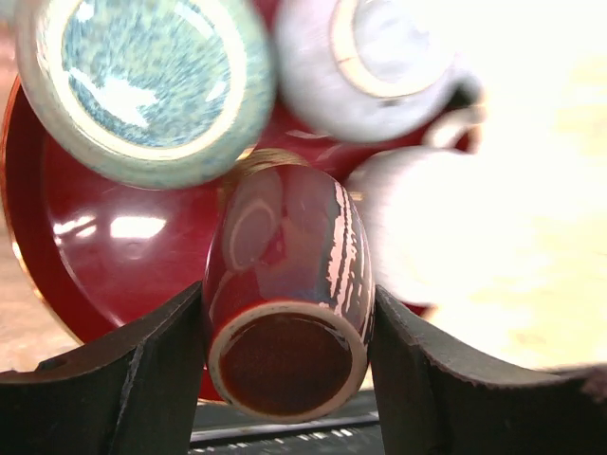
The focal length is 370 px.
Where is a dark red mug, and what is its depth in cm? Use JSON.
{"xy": [285, 256], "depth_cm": 10.3}
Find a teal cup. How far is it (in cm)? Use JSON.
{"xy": [142, 85], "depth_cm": 14.6}
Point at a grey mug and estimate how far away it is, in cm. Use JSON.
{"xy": [370, 66], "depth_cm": 16.6}
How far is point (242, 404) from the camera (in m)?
0.103
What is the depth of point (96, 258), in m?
0.243
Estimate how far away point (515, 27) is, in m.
0.272
